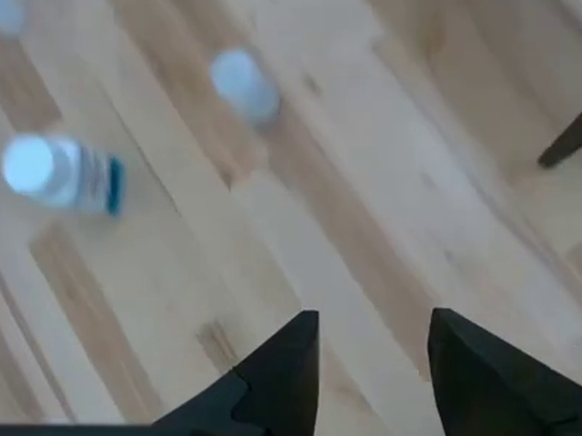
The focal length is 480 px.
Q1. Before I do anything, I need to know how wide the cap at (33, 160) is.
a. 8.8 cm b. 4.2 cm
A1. b.

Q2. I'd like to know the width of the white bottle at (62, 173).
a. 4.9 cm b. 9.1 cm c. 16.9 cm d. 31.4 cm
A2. a.

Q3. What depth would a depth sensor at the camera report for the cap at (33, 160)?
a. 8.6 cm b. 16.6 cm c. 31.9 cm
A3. c.

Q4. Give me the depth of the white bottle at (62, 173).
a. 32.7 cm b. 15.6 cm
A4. a.

